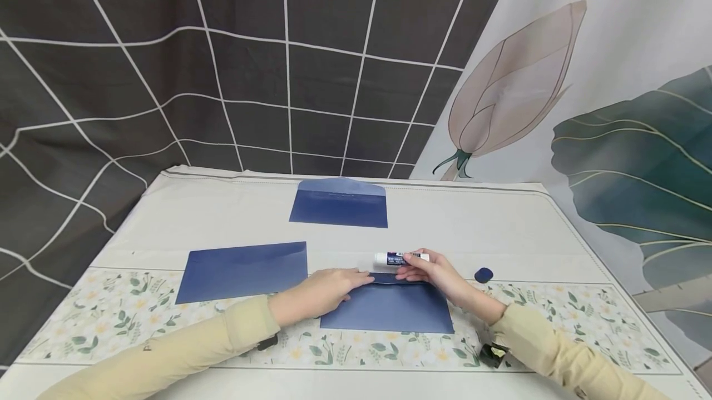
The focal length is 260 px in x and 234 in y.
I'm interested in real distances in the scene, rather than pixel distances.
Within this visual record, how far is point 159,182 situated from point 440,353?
0.69 metres

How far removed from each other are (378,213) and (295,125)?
0.28 m

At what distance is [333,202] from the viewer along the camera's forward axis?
0.62m

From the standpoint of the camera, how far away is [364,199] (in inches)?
24.92

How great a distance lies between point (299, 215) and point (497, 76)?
49.6 centimetres

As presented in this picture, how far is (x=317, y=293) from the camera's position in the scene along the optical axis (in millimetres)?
376

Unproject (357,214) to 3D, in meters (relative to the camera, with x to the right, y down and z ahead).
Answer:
(0.013, 0.036, 0.599)

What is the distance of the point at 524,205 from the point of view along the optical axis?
2.132ft

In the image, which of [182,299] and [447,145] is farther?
[447,145]

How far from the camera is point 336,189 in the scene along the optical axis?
25.59 inches

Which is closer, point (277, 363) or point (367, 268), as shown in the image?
point (277, 363)

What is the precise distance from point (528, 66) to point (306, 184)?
1.680 ft

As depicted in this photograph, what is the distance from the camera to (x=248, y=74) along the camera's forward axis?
0.46m

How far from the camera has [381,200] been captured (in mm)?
634

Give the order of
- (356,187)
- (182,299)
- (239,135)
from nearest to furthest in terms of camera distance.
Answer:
1. (182,299)
2. (239,135)
3. (356,187)

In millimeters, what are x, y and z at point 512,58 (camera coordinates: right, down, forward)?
(280, -274, 455)

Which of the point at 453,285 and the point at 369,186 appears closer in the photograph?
the point at 453,285

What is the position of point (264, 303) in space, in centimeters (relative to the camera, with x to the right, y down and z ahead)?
(-11.7, 15.3, 34.7)

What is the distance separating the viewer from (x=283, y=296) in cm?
36.1

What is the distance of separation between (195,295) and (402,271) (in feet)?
1.16

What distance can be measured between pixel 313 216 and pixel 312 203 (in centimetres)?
4.5

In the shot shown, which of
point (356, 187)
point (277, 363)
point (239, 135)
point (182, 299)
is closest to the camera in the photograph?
point (277, 363)

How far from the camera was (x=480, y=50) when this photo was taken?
44.4 centimetres
